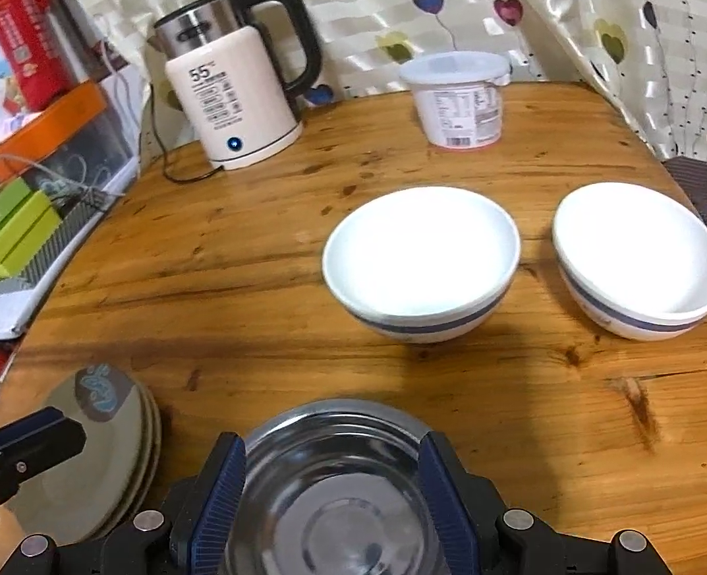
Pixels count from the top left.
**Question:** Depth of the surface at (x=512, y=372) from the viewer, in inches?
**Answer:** Depth: 8.7 in.

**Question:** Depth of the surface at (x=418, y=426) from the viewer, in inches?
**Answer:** Depth: 6.9 in.

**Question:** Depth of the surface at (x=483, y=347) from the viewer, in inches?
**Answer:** Depth: 9.4 in.

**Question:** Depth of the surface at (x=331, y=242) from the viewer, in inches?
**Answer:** Depth: 9.7 in.

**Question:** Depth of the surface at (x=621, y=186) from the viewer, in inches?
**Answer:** Depth: 8.7 in.

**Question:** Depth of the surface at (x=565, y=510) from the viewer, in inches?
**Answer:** Depth: 6.3 in.

